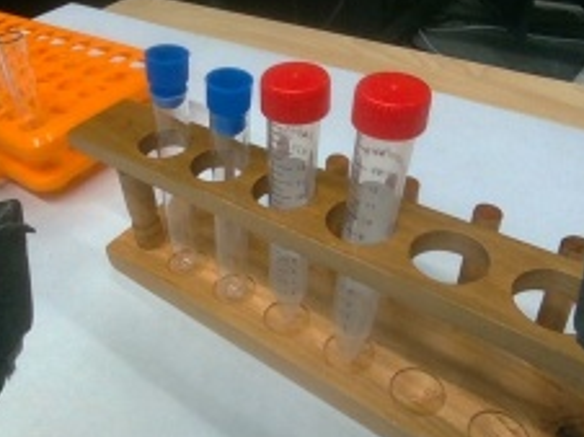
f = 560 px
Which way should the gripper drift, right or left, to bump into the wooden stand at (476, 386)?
right
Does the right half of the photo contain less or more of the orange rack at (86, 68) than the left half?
less
